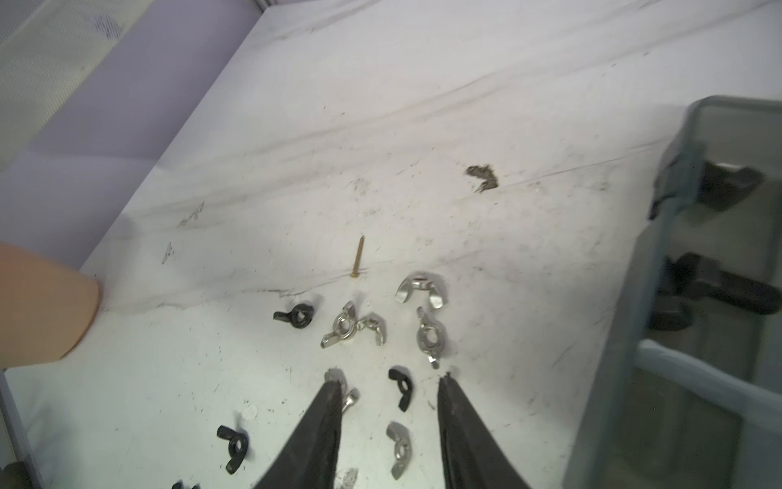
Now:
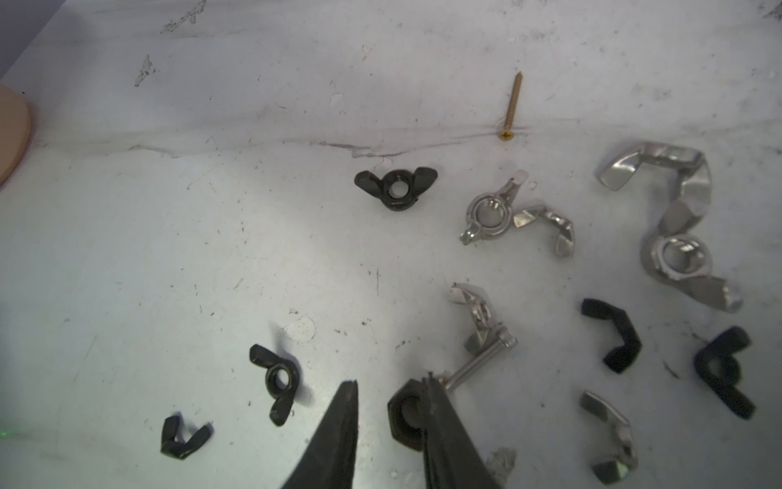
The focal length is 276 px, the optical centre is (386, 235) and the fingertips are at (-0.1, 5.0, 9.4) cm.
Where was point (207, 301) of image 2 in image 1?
[198, 402]
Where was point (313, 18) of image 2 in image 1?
[260, 211]
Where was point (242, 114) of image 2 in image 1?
[221, 276]
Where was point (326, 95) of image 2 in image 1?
[266, 259]
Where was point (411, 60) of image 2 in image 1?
[311, 233]
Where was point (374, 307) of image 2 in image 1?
[288, 391]
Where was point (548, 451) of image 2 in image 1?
[373, 466]
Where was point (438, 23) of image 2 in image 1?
[325, 208]
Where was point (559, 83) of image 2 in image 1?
[381, 240]
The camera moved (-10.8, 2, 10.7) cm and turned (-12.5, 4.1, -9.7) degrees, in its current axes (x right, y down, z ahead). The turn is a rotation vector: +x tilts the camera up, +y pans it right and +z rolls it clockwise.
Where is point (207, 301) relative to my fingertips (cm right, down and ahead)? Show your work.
In image 1: (198, 402)
Lens distortion: small
With the camera's turn undone = (198, 402) rotated by (12.5, -4.1, 9.7) degrees = (166, 302)
Parallax in x = 166 − 207 = -41 px
Pixels from centre = 166 − 386 = -220 px
Depth = (focal length × move right − pixels from centre × move ahead) ÷ parallax = (276 × (-10.8) − (-220) × 10.7) ÷ (-41) = (-2980.8 − (-2354)) ÷ (-41) = -626.8 ÷ (-41) = 15.3 cm
Right of the camera ≈ -9.9 cm
Down from the camera ≈ 3.5 cm
Offset = (right, down, depth) − fingertips = (-9.9, 3.5, 15.3) − (-0.1, 5.0, 9.4) = (-9.8, -1.5, 5.9) cm
Between the fingers? no
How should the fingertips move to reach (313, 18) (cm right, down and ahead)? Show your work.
In image 1: (260, 211)
Lens distortion: small, but non-square pixels can throw off triangulation
Estimated depth ≈ 19.5 cm
Right of the camera ≈ -5.2 cm
Down from the camera ≈ -14.4 cm
Offset = (right, down, depth) − fingertips = (-5.2, -14.4, 19.5) − (-0.1, 5.0, 9.4) = (-5.1, -19.4, 10.1) cm
Between the fingers? no
